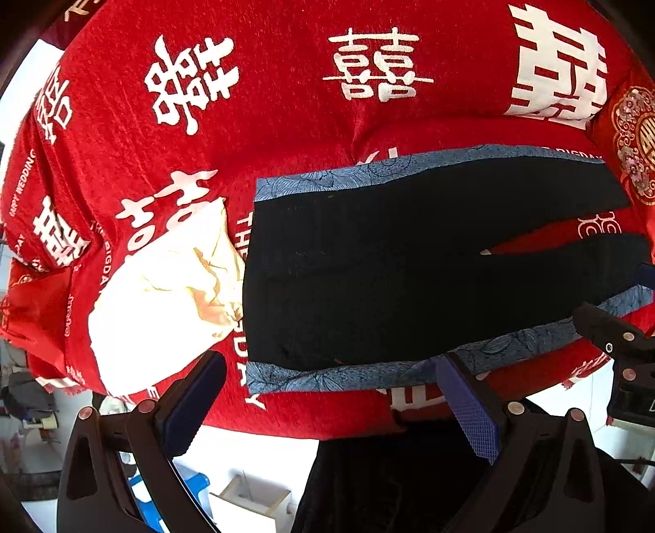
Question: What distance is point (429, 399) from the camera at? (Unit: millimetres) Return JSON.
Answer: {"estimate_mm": 298}

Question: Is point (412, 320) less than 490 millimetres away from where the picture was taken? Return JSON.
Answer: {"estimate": true}

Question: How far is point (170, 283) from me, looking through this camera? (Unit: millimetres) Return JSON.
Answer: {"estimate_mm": 405}

